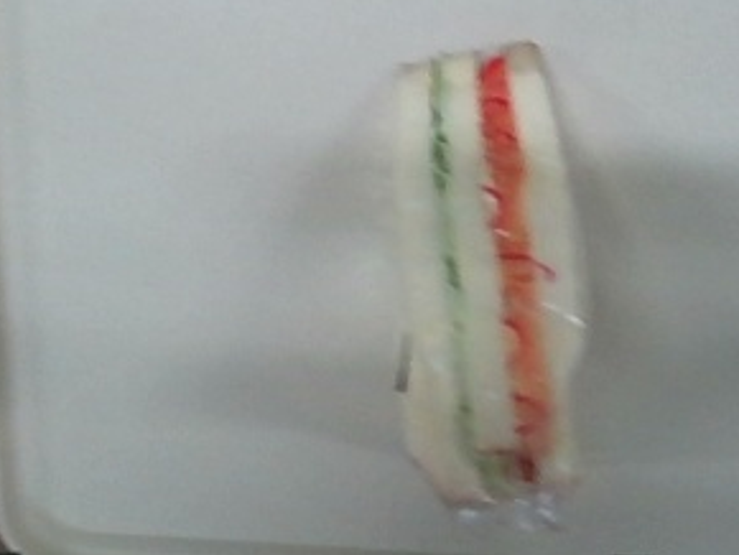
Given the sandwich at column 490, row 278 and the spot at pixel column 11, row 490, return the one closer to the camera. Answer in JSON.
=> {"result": "sandwich at column 490, row 278"}
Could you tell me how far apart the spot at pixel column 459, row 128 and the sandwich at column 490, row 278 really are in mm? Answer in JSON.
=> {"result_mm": 51}
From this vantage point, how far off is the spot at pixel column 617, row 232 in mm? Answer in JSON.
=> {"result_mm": 344}
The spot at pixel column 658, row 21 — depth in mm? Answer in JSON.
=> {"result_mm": 320}
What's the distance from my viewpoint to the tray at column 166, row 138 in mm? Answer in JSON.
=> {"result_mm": 347}
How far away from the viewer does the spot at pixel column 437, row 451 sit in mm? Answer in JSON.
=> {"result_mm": 328}
